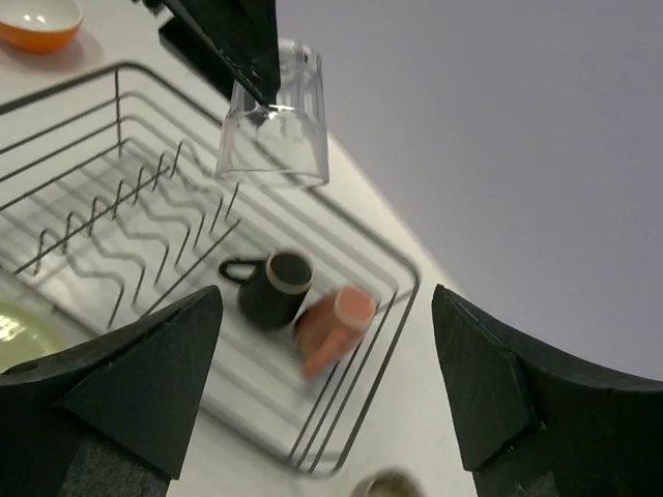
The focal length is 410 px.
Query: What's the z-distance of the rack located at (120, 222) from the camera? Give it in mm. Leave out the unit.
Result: 453
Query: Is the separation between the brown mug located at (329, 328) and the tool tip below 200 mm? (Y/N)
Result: N
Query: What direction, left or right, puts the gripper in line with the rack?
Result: left
